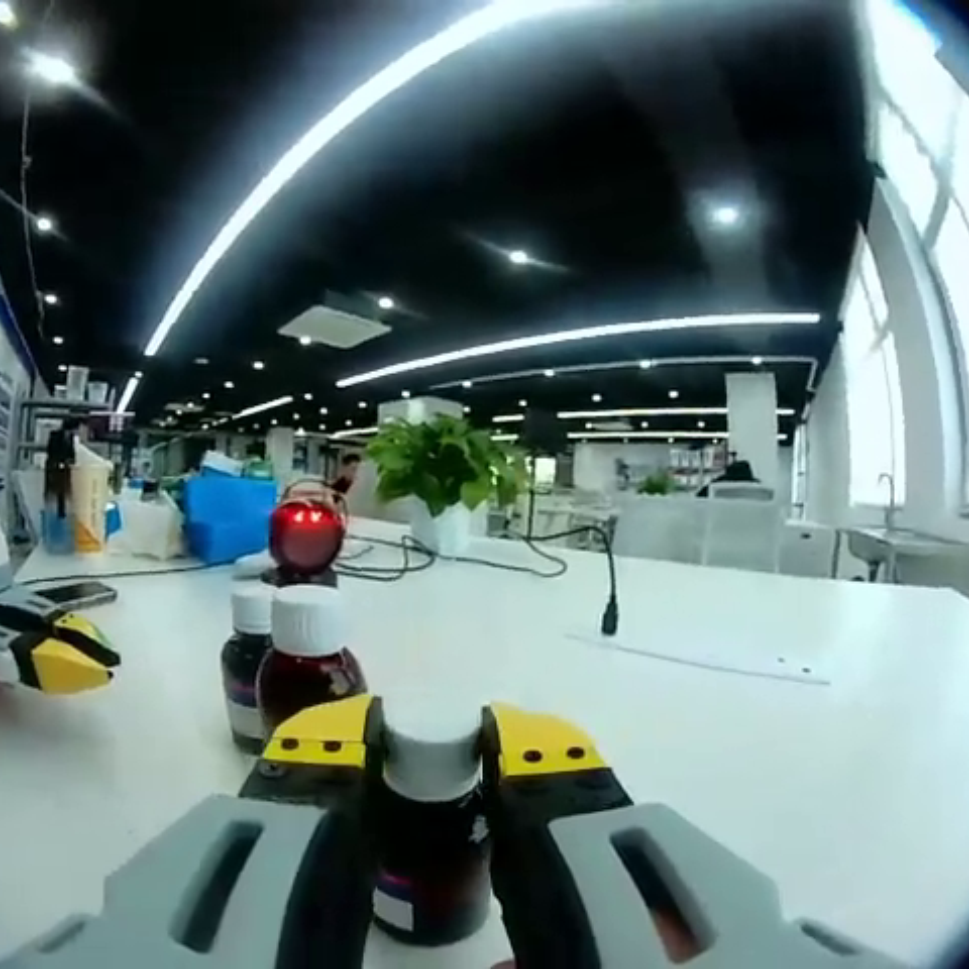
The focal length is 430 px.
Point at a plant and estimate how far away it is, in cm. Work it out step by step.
Location: (447, 463)
Edges: (442, 416), (451, 504)
Size in pixels = sqrt((451 - 442)^2 + (504 - 416)^2) = 88 px
True size ≈ 18.7 cm
Distance = focal length * true size / size in pixels = 430 * 18.7 / 88 = 91.4 cm
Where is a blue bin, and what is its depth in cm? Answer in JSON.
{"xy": [227, 509], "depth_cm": 66.2}
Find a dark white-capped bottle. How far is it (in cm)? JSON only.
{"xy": [422, 792], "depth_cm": 9.2}
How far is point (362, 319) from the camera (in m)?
3.92
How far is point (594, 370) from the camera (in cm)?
476.6
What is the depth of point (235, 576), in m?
0.60
